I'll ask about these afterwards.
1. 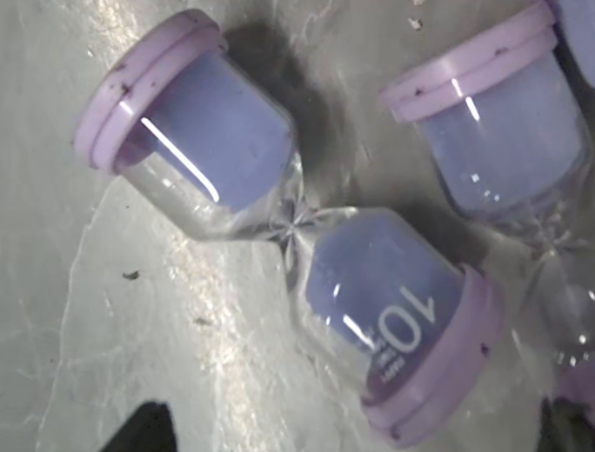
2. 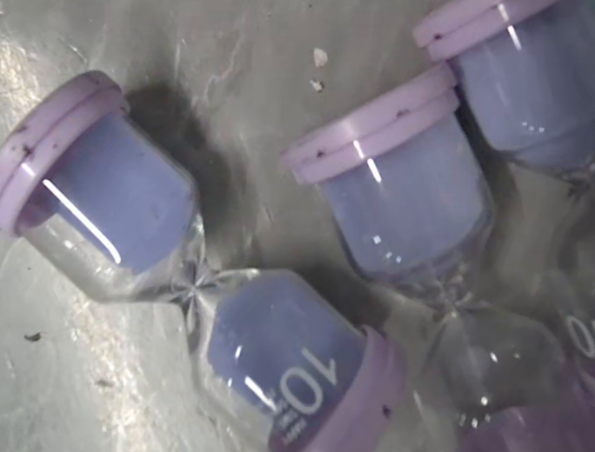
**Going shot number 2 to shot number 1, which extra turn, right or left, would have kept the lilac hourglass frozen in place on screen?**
right

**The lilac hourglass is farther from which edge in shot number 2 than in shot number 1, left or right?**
right

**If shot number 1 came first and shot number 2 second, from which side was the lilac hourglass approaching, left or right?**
right

